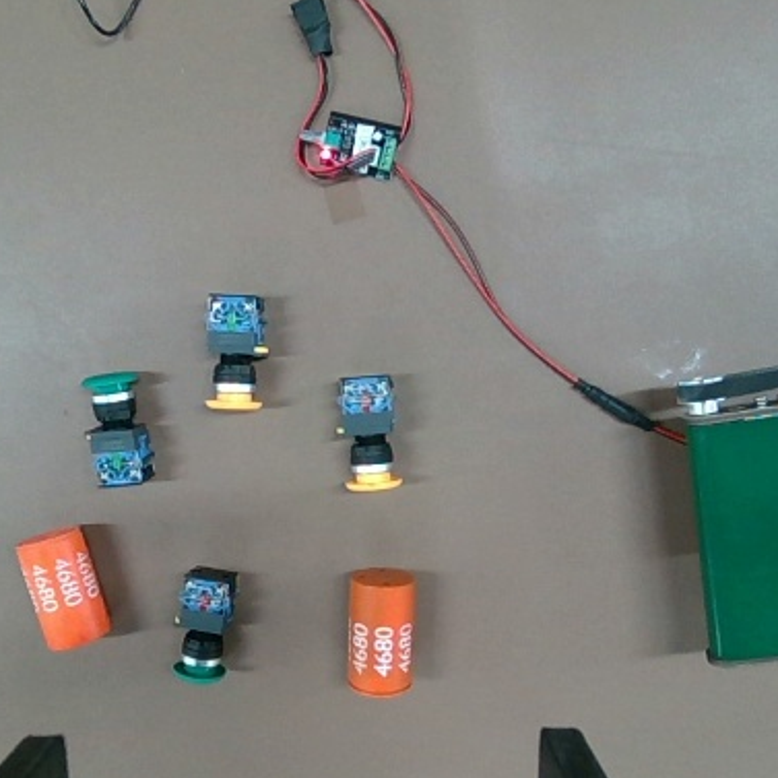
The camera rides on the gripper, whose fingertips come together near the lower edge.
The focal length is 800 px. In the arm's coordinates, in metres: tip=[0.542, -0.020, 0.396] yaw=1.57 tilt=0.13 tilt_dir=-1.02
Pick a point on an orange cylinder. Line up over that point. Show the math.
Orange cylinder: pixel (382, 595)
Where the gripper would land: (409, 445)
Error right in the image ≈ -0.017 m
Error up in the image ≈ -0.094 m
Image right, in the arm's axes = (cos(yaw), sin(yaw)) = (cos(1.57), sin(1.57)) = (0.001, 1.000)
Image up, in the arm's axes = (-sin(yaw), cos(yaw)) = (-1.000, 0.001)
Move = error right × image right + error up × image up = -0.017 × (0.001, 1.000) + (-0.094) × (-1.000, 0.001) = (0.094, -0.017) m
New position = tip + move = (0.542, -0.020) + (0.094, -0.017) = (0.636, -0.037) m
Length of the move = √(0.094² + (-0.017)²) = 0.096 m
Lined up already (within 0.02 m)? 0.096 ≥ 0.02, so no
